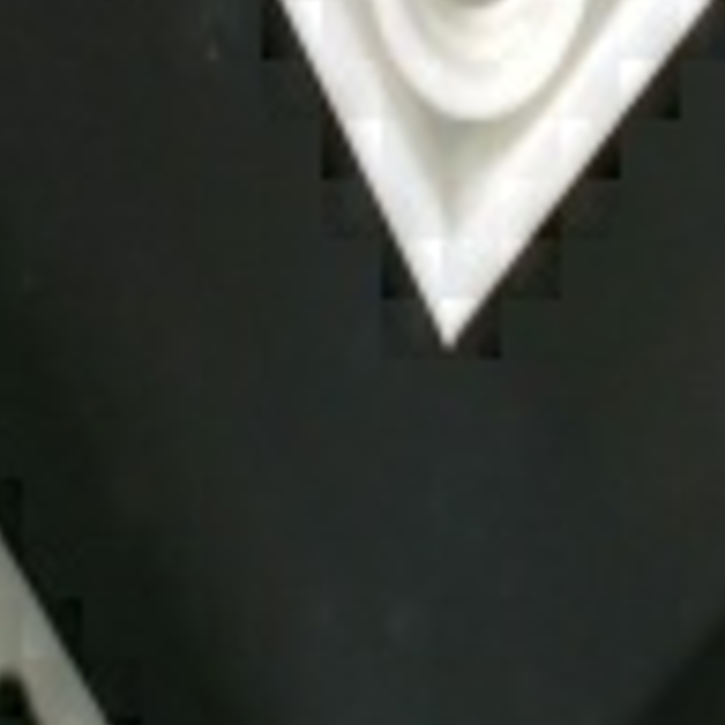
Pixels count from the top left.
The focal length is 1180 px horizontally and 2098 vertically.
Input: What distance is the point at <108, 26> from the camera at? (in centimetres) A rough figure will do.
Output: Close to 19 cm.
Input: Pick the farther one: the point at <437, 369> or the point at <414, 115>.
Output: The point at <437, 369> is further away.
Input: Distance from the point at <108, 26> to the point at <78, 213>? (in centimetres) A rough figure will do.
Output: I'd say 2 cm.
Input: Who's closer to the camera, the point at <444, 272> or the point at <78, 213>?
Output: The point at <444, 272> is the nearer one.
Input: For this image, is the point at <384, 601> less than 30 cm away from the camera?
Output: Yep.
